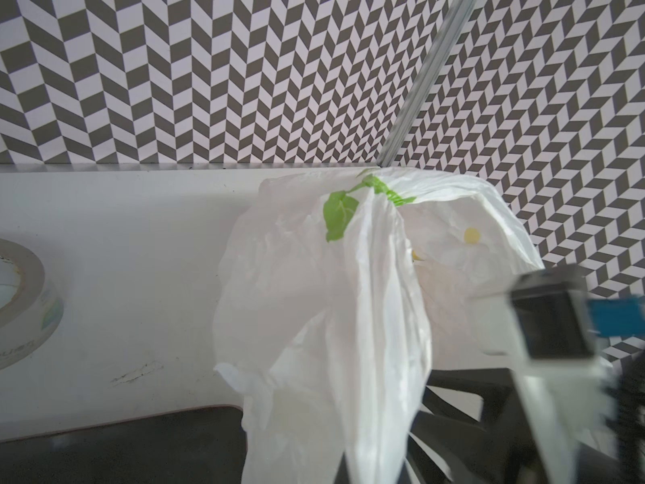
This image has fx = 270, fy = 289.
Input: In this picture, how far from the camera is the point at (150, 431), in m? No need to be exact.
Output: It's about 0.25 metres away.
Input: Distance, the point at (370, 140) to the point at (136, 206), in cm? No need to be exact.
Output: Best guess: 50 centimetres.
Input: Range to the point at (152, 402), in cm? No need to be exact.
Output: Looks like 27 centimetres.
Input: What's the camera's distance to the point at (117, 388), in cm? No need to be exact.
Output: It's about 27 centimetres away.
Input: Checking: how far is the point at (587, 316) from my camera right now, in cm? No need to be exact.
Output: Looks like 9 centimetres.
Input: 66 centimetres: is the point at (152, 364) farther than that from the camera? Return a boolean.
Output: False
